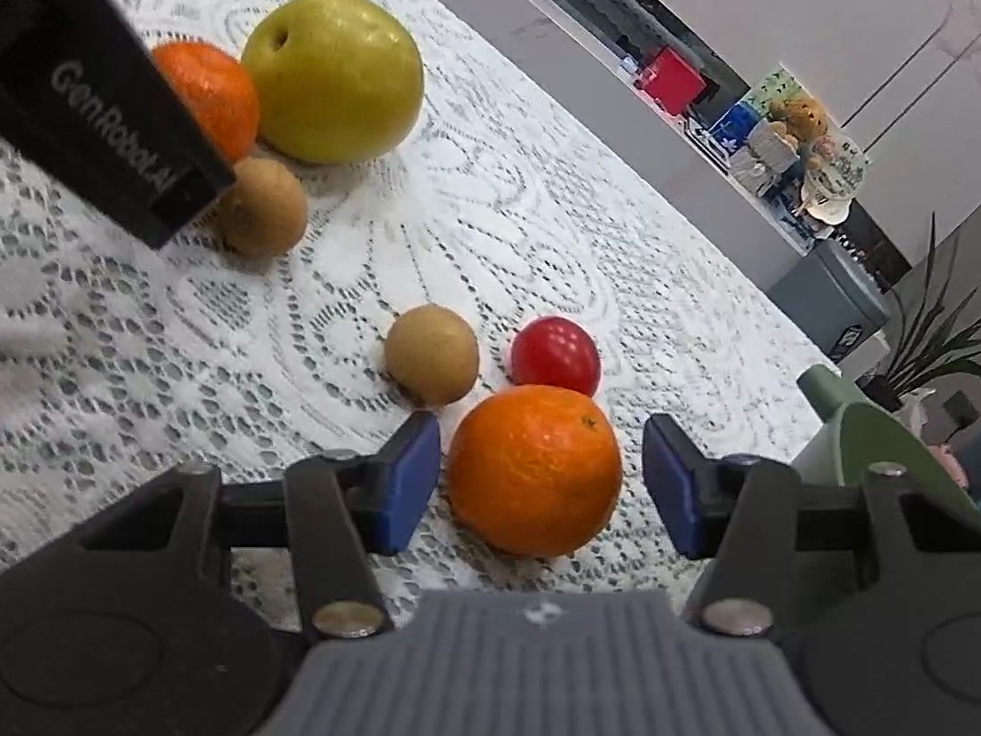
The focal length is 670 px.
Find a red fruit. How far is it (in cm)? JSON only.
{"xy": [552, 351], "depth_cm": 21.1}
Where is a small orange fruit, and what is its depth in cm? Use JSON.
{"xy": [533, 463], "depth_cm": 14.9}
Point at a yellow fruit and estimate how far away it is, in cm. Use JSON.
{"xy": [335, 66], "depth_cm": 18.7}
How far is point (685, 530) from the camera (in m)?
0.099
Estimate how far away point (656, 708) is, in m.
0.044
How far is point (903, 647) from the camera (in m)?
0.048
